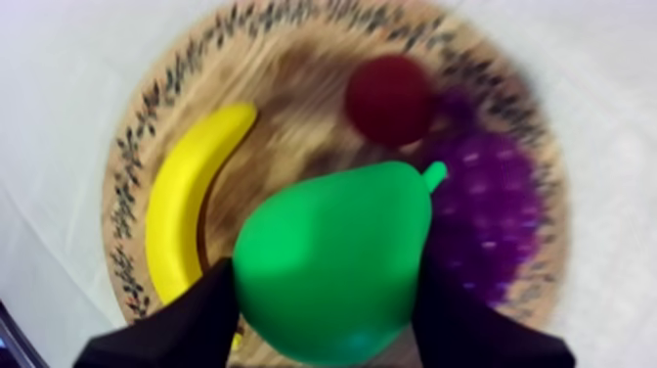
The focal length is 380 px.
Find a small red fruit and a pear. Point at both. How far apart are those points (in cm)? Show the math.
Small red fruit: pixel (390, 97), depth ≈ 17.5 cm
Pear: pixel (332, 255), depth ≈ 10.6 cm
Offset across the image ≈ 6.6 cm
Depth offset = 17.5 - 10.6 = 6.9 cm
Straight-line distance = √(offset across the image² + depth offset²) = √(6.6² + 6.9²) = 9.5 cm
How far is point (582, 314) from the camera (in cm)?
20.0
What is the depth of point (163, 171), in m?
0.199
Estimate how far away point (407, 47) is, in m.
0.206
